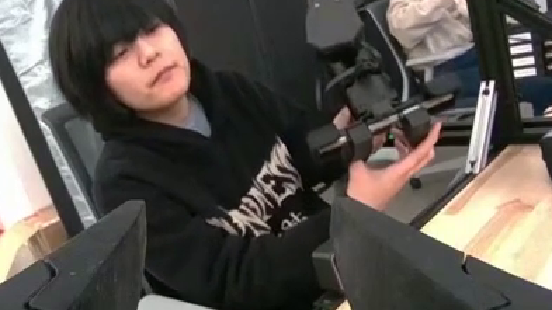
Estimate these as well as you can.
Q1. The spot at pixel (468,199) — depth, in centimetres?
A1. 65.0 centimetres

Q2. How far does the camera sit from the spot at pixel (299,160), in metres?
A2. 0.737 metres

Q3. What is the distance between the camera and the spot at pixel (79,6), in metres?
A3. 0.584 metres

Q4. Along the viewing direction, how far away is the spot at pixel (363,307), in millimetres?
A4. 92 millimetres

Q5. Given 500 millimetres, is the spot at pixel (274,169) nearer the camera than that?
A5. No

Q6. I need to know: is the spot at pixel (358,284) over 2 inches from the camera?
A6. Yes

